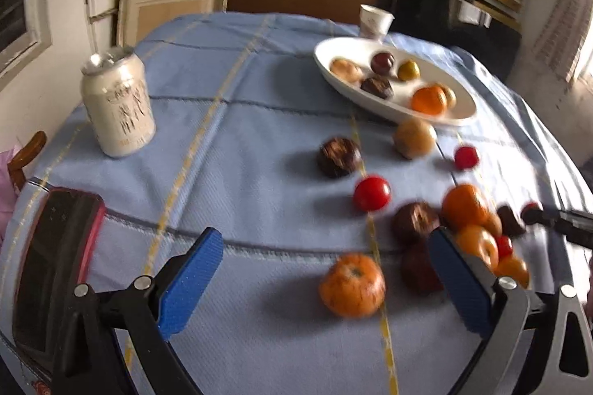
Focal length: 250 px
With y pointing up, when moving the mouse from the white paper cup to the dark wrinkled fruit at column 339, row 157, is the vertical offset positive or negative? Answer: negative
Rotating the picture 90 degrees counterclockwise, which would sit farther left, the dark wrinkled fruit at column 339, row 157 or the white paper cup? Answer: the white paper cup
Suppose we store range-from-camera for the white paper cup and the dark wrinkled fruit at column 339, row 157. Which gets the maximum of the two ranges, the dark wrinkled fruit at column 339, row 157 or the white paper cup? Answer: the white paper cup
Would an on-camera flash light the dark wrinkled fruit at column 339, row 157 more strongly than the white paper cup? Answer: yes
